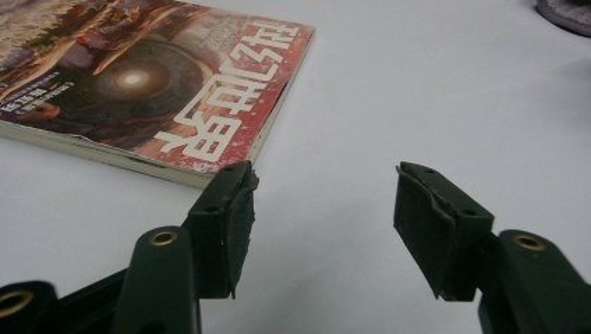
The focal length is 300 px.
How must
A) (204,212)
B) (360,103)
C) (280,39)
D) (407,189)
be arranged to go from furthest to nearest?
(280,39), (360,103), (407,189), (204,212)

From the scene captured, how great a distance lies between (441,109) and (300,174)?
0.397 feet

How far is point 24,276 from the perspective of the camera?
0.426 ft

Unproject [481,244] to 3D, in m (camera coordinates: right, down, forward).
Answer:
(0.043, 0.018, 0.069)

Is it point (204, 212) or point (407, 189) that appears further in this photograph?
point (407, 189)

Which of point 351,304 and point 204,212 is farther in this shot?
point 351,304

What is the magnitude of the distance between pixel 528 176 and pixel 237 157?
0.174 metres

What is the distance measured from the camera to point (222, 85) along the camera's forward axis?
20.7 centimetres

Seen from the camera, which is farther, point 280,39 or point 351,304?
point 280,39

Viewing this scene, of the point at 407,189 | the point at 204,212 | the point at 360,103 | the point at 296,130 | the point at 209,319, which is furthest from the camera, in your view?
the point at 360,103

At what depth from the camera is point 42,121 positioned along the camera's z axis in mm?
171

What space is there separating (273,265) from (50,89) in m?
0.184

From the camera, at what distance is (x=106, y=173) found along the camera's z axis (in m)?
0.166

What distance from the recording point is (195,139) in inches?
6.63

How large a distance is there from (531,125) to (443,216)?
0.197 meters

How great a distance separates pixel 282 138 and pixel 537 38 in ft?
0.956

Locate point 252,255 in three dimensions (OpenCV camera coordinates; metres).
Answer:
(-0.020, 0.041, 0.142)

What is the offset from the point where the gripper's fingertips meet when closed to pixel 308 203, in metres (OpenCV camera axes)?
(-0.003, 0.012, 0.048)

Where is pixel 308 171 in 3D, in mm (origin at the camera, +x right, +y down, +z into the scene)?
(8, 3, 175)

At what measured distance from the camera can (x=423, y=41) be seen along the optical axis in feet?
0.917

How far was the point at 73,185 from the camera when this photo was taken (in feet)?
0.525

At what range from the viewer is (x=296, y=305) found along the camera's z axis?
0.129m

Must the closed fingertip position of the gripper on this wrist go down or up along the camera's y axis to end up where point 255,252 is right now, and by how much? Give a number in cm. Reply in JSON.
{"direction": "down", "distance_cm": 3.3}

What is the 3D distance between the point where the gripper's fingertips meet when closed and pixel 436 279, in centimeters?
5.1

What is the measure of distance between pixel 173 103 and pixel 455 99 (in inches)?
7.89

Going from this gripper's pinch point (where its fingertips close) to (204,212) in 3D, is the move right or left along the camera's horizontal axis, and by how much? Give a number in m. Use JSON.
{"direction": "left", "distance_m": 0.031}

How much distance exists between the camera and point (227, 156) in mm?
160
